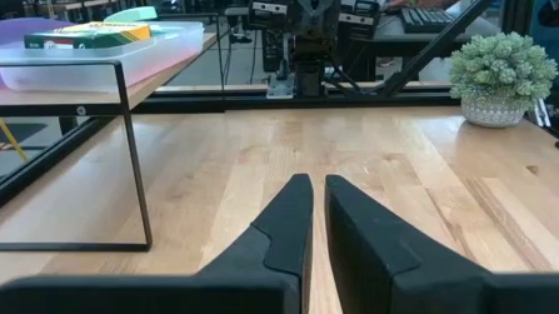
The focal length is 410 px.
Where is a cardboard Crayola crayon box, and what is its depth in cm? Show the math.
Location: (96, 34)
Opposite edges: (25, 35), (150, 35)
Size in pixels = 150 − 25 = 125 px
Physical size ≈ 12.0 cm
Depth = focal length × physical size ÷ size in pixels = 410 × 12.0 ÷ 125 = 39.4 cm
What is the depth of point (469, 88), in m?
0.610
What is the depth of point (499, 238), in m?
0.365
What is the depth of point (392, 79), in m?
0.749
